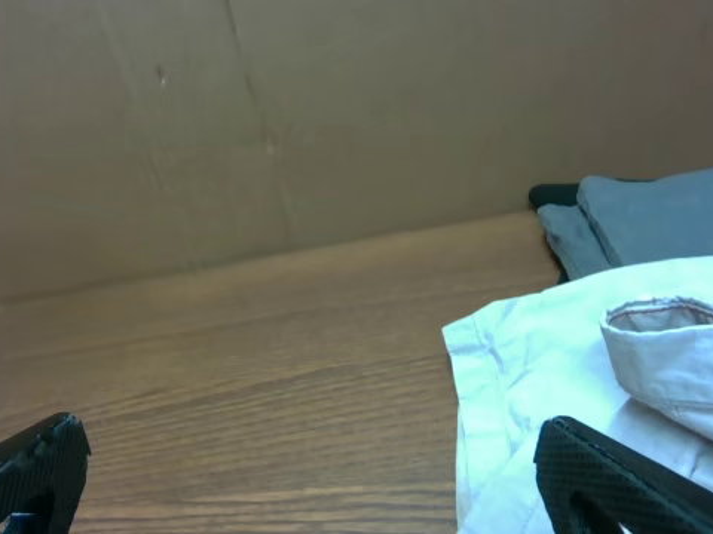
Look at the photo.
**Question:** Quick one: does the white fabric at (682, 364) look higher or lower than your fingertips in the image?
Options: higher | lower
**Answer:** higher

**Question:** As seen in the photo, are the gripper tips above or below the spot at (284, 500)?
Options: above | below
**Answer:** above

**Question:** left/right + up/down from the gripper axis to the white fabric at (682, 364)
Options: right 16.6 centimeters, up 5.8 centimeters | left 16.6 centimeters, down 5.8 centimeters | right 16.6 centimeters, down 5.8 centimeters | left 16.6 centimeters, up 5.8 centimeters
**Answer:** right 16.6 centimeters, down 5.8 centimeters

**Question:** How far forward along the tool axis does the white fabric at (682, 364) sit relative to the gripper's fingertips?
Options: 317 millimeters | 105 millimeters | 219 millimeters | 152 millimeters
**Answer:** 105 millimeters

